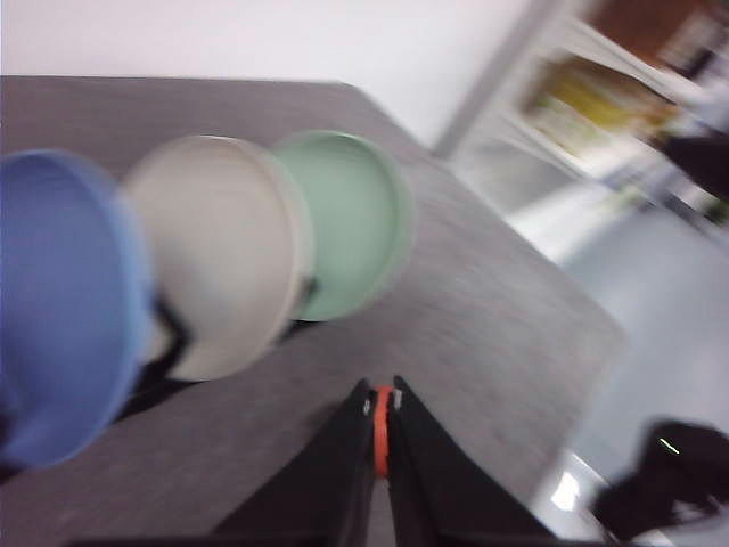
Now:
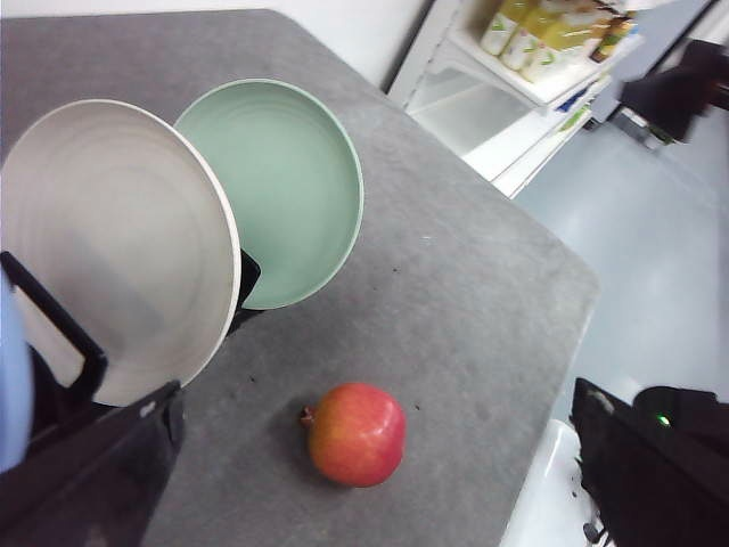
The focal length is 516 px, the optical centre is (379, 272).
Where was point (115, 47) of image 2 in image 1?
[212, 104]
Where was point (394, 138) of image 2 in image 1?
[440, 195]
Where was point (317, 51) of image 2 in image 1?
[377, 118]
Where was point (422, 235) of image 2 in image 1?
[457, 279]
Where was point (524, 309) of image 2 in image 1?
[549, 355]
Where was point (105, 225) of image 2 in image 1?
[200, 235]
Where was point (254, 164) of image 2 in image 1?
[317, 201]
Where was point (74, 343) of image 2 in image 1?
[171, 322]
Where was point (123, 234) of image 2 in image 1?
[213, 243]
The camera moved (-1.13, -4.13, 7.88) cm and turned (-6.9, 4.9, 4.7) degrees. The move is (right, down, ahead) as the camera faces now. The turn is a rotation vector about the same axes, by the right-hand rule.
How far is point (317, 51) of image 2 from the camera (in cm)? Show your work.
Match in image 1: (377, 118)
Lens distortion: small
Without the rotation = (377, 118) rotated by (6.9, -4.9, -4.7) degrees = (316, 49)
Disparity in y = 49 - 51 = -2 px, too small to triangulate
Depth by eye ≈ 98.1 cm
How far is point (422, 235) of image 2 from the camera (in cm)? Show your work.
Match in image 1: (457, 279)
Lens distortion: small
Without the rotation = (457, 279) rotated by (6.9, -4.9, -4.7) degrees = (410, 212)
Disparity in y = 212 - 235 = -23 px
Pixels from centre = 212 - 272 = -60 px
Depth = (focal length · move down - pixels from centre · move ahead) / disparity = (516 · (-4.13) - (-60) · 7.88) / (-23) = (-2131.08 - (-472.8)) / (-23) = -1658.28 / (-23) = 72.1 cm
